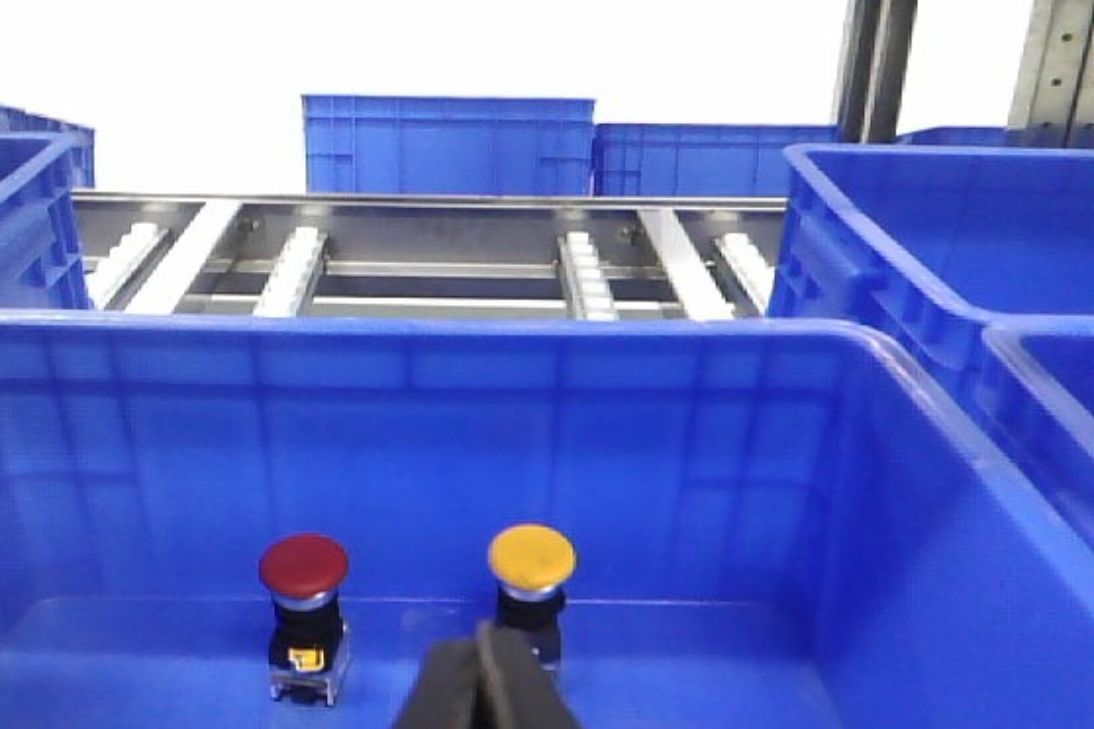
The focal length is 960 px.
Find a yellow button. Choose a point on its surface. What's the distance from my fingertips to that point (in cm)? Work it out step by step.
Where the fingertips would meet: at (485, 708), depth: about 11.7 cm
Yellow button: at (530, 555), depth: about 42.8 cm
Ahead = object depth - fingertip depth = 42.8 - 11.7 = 31.1 cm
Right of the fingertips: about 2.8 cm
Down from the fingertips: about 1.8 cm
Total distance = sqrt(ahead^2 + right^2 + down^2) = sqrt(31.1^2 + 2.8^2 + 1.8^2) = 31.3 cm
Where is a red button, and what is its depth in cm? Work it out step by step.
Position in the image: (302, 565)
Opposite edges: (259, 566), (348, 566)
Span in pixels = 348 - 259 = 89 px
Physical span: about 3.8 cm
Depth = focal length * physical span / span in pixels = 960 * 3.8 / 89 = 41.0 cm
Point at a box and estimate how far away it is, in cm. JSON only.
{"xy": [830, 614], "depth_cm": 45.9}
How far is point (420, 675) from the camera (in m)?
0.10
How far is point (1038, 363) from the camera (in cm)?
40.9
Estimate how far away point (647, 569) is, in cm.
50.4
